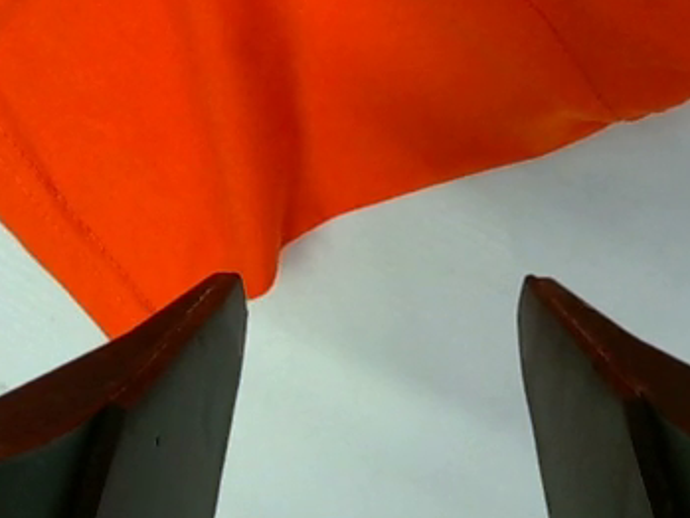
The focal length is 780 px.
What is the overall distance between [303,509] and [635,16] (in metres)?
0.20

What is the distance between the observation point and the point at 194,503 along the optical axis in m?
0.12

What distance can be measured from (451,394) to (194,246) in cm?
9.4

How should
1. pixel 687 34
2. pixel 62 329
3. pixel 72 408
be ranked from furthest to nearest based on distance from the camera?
1. pixel 62 329
2. pixel 687 34
3. pixel 72 408

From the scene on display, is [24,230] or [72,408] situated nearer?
[72,408]

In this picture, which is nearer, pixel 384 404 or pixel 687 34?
pixel 687 34

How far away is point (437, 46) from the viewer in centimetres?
18.8

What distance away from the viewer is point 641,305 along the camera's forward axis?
229 millimetres

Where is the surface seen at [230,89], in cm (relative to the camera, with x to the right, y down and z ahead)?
(-2.9, -4.3, 19.7)

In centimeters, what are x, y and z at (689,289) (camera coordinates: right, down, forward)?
(10.0, 0.9, 22.5)

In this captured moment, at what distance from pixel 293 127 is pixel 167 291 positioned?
69 millimetres

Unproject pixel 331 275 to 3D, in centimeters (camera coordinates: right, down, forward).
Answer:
(-0.4, 0.5, 23.2)

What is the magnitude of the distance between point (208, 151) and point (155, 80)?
0.077 ft

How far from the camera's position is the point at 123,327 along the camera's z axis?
9.73 inches

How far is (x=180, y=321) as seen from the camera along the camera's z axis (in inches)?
4.63

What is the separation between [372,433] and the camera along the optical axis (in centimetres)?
26.6

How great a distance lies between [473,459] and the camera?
27.0cm

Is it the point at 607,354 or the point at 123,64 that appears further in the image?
the point at 123,64

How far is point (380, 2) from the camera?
0.18 m

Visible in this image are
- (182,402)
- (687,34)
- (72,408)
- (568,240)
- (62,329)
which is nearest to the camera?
(72,408)

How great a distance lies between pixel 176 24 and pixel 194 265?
72 millimetres

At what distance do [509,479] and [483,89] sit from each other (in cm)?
14.4

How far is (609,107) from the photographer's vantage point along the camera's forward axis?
7.52 inches
